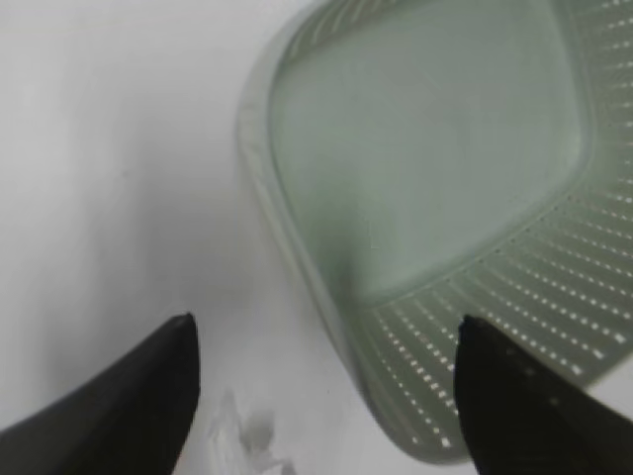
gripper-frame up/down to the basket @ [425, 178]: 0.009 meters up
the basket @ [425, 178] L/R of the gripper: right
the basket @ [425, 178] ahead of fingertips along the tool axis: 0.134 meters
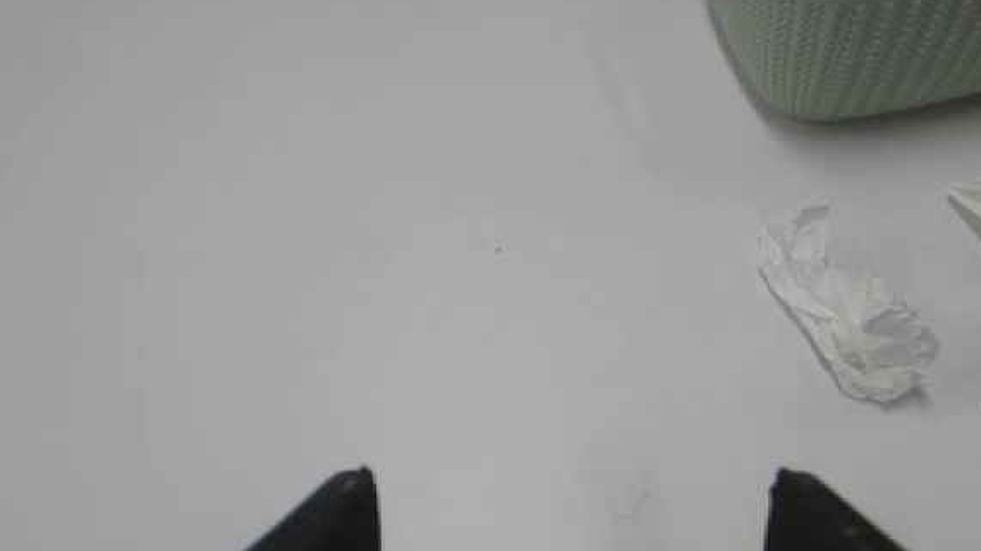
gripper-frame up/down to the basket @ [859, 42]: 0.053 meters up
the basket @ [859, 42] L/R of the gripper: right
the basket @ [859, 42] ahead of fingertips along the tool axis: 0.267 meters
